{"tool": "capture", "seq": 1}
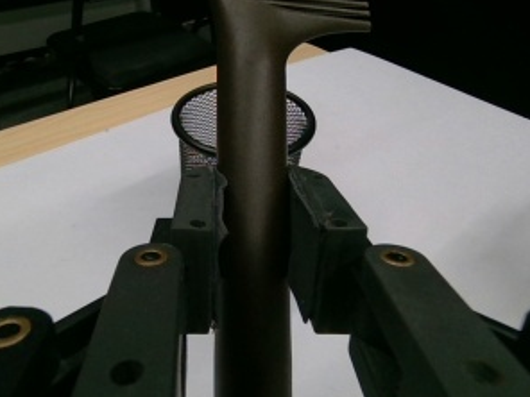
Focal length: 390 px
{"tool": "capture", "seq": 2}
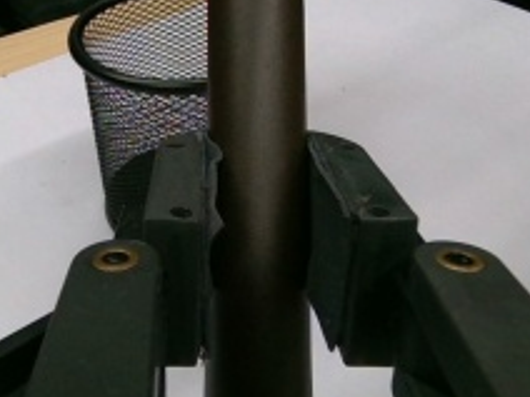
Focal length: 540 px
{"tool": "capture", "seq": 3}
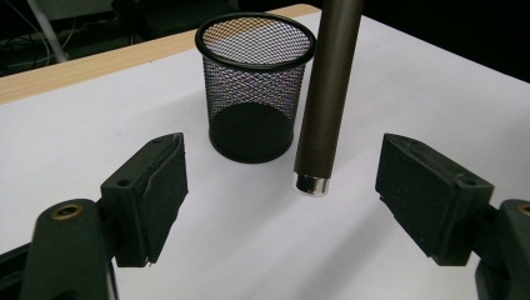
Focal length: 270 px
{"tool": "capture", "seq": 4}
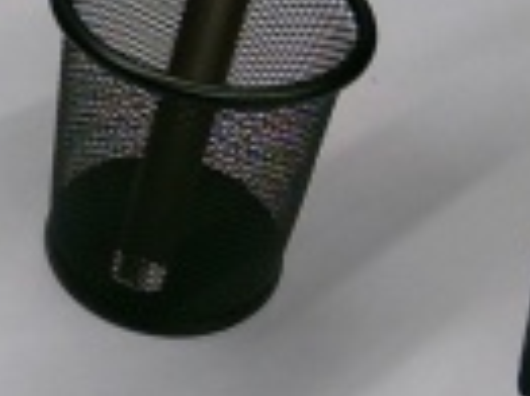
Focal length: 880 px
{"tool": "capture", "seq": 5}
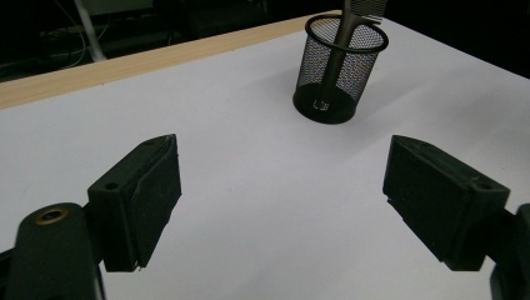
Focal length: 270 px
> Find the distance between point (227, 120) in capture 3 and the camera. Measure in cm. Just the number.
21.9
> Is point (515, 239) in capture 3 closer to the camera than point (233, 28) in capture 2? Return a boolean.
true
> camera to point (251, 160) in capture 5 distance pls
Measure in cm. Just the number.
28.5
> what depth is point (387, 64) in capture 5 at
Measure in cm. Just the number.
46.1
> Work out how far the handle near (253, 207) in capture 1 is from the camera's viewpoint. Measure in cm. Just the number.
9.0
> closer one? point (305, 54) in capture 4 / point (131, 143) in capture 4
point (131, 143) in capture 4
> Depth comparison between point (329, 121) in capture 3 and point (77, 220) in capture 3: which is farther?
point (329, 121) in capture 3
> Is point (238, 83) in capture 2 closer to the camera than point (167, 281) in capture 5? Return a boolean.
true
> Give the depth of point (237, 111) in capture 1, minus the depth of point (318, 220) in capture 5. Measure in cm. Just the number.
-15.2
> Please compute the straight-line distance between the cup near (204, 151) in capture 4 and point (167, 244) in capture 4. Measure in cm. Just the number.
3.8
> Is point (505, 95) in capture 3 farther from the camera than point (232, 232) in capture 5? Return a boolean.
true
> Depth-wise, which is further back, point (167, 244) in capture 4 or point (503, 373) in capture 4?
point (503, 373) in capture 4
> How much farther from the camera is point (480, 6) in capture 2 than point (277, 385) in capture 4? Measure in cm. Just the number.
21.0
